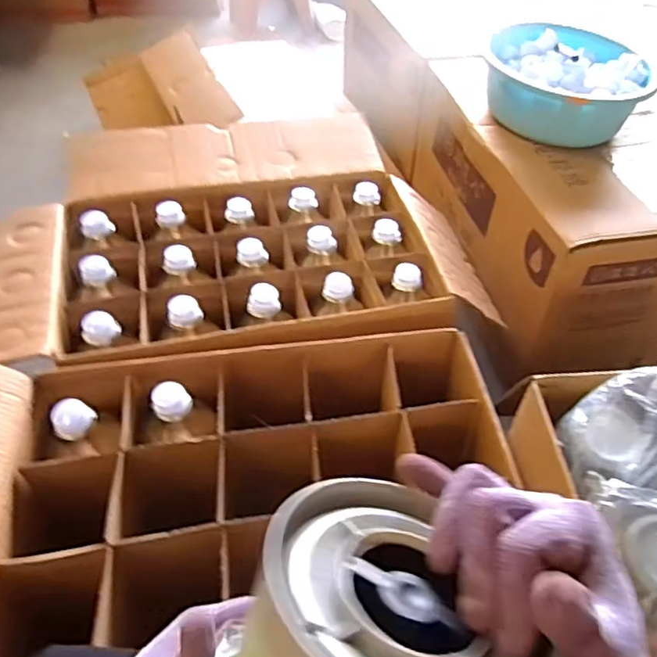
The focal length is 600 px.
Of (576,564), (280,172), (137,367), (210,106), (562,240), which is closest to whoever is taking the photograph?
(576,564)

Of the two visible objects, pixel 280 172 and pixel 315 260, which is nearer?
pixel 315 260

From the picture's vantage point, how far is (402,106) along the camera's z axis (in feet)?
5.336

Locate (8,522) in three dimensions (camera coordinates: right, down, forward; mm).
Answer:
(-348, 212, 713)

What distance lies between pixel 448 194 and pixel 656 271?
21.18 inches

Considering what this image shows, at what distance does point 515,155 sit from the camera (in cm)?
111.0

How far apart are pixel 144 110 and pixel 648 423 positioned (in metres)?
1.637

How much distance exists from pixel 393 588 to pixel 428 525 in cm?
4.2

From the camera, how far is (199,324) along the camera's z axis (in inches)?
36.42

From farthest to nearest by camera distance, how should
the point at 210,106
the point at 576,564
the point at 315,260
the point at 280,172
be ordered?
1. the point at 210,106
2. the point at 280,172
3. the point at 315,260
4. the point at 576,564

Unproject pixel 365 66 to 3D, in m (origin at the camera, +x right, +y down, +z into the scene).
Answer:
(0.121, -0.846, 1.886)

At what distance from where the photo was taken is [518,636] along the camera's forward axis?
0.863 feet

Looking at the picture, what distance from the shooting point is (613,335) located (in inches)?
44.52

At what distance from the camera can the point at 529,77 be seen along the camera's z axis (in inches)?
44.75

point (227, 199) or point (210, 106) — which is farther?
point (210, 106)

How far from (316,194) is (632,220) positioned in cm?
56.9

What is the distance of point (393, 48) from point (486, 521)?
1573 millimetres

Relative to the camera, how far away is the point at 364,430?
80.1cm

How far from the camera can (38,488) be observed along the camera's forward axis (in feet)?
2.509

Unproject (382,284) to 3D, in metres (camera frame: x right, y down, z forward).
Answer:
(0.090, -0.075, 0.993)

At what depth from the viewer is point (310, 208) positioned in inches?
43.65

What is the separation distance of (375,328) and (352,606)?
0.659 metres

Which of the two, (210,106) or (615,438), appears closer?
(615,438)
